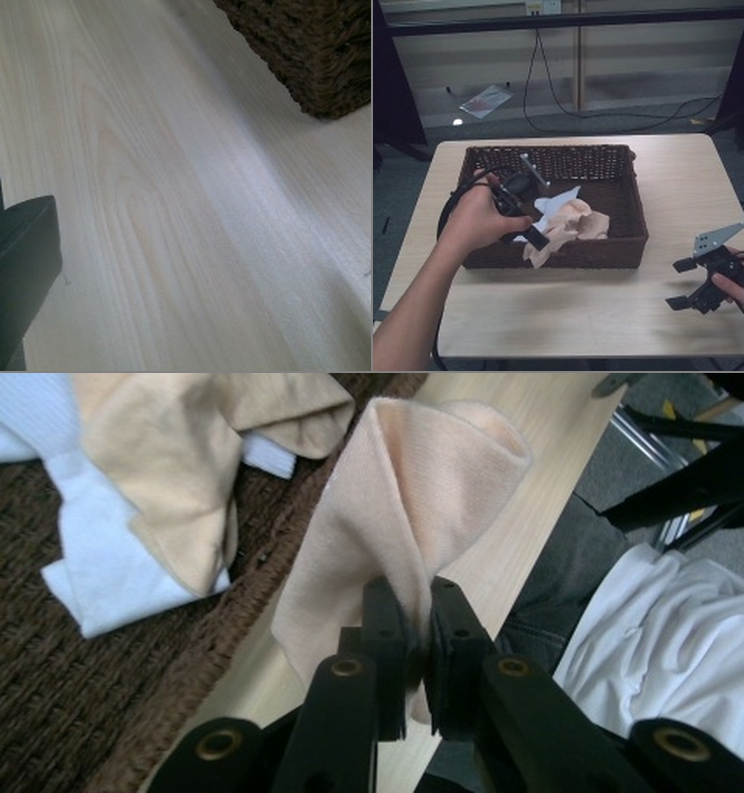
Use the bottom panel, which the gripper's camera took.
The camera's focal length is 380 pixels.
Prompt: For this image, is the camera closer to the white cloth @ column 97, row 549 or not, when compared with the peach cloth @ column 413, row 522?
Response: No

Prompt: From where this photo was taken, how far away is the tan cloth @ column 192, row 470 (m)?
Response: 0.204 m

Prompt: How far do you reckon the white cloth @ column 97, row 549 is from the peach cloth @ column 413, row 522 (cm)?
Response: 19.4 cm

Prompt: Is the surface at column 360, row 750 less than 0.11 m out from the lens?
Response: Yes

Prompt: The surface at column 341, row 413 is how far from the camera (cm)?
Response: 25.0 cm

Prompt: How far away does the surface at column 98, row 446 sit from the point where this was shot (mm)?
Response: 190 mm

